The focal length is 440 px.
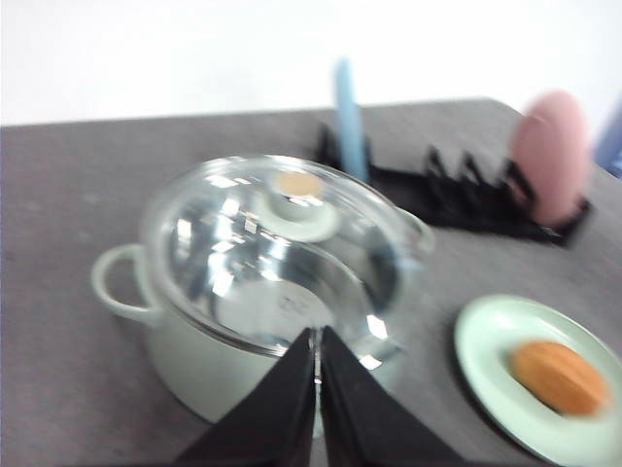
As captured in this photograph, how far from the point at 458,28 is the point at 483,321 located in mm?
723

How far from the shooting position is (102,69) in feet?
2.25

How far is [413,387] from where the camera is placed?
46.0 centimetres

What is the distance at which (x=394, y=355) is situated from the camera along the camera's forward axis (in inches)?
13.58

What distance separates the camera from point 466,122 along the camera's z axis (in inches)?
40.18

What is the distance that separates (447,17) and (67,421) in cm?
97.0

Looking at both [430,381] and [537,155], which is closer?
[430,381]

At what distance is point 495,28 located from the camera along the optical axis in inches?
40.82

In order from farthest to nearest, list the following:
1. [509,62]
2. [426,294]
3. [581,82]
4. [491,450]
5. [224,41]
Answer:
[581,82], [509,62], [224,41], [426,294], [491,450]

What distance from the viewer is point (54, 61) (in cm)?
64.9

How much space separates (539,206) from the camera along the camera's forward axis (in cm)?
65.8

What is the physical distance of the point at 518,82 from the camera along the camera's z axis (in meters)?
1.21

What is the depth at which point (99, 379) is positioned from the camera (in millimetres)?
404

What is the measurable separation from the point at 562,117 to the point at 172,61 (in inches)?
23.68

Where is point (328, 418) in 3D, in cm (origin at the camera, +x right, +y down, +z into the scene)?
(0.1, 4.0, 9.6)

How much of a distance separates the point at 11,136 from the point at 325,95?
1.831 feet

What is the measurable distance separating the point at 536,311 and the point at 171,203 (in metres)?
0.45

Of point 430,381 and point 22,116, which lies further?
point 22,116

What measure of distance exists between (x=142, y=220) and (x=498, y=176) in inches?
25.15

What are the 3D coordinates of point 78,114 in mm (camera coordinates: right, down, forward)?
(-393, -190, 712)

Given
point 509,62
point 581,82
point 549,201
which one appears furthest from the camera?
point 581,82

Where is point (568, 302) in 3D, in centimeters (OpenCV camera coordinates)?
(33.6, 9.5, 61.1)

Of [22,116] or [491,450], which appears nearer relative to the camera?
[491,450]
